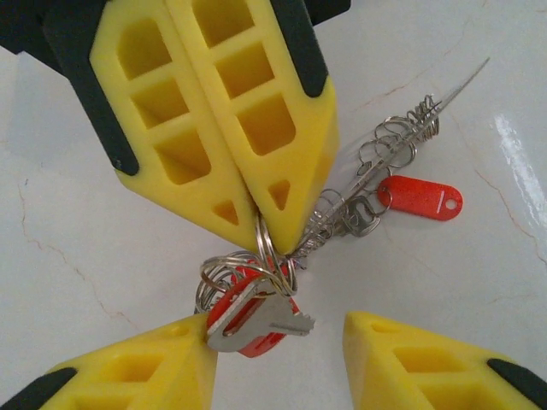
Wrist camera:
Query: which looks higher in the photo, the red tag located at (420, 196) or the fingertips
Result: the red tag located at (420, 196)
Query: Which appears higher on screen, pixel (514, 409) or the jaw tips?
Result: the jaw tips
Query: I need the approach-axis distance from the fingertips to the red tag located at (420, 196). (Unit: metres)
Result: 0.117 m
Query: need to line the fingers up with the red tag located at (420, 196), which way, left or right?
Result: right
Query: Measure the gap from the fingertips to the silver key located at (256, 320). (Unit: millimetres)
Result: 12 mm
